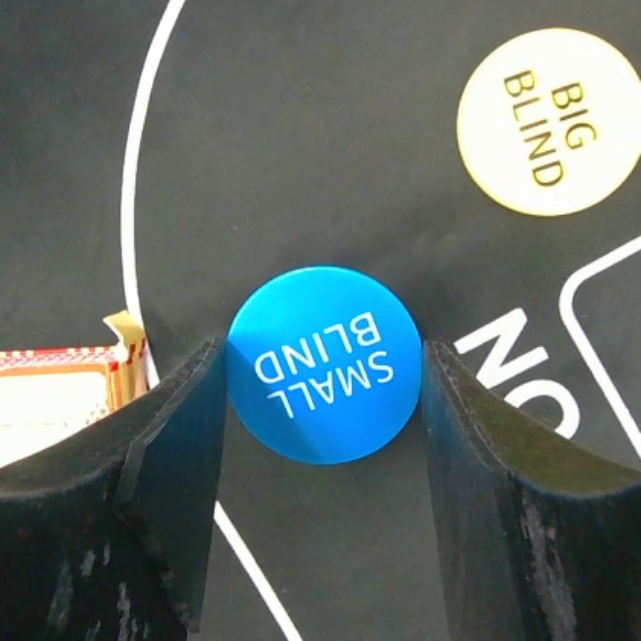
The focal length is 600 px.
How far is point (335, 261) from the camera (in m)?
0.18
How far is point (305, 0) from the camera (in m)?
0.17
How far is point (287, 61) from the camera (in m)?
0.18
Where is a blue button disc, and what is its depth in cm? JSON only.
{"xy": [323, 343], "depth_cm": 14.2}
